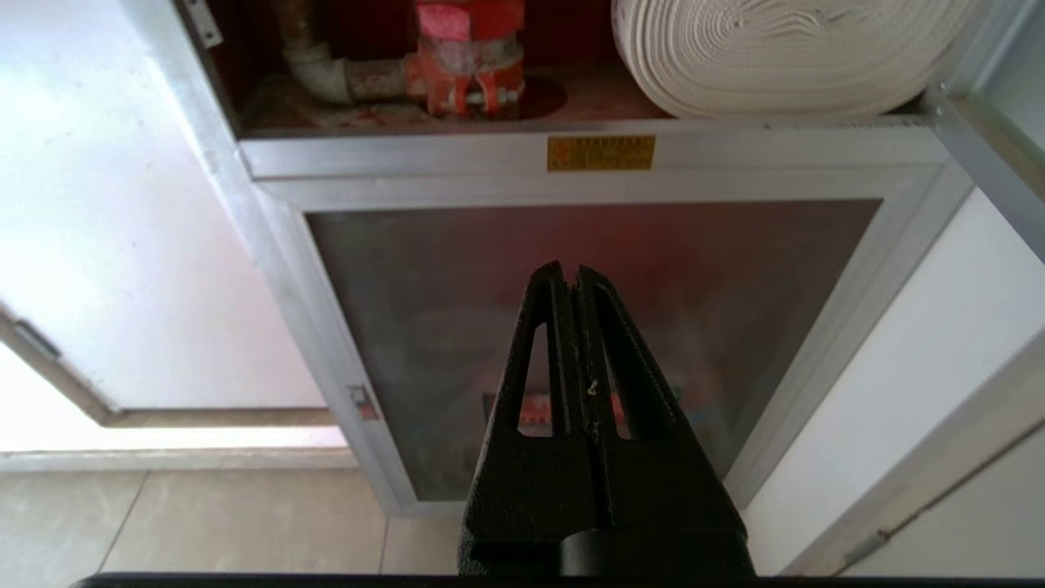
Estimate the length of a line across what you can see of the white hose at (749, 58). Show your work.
Physical size ≈ 26.8 cm
Edges: (623, 58), (938, 58)
Apparent size = 938 − 623 = 315 px
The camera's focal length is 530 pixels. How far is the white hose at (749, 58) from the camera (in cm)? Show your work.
Distance = focal length × physical size ÷ apparent size = 530 × 26.8 ÷ 315 = 45.1 cm
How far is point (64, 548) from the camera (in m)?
1.16
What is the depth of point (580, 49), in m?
0.57
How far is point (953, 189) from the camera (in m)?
0.50
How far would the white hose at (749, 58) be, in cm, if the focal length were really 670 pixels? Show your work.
Distance = focal length × physical size ÷ apparent size = 670 × 26.8 ÷ 315 = 57.0 cm
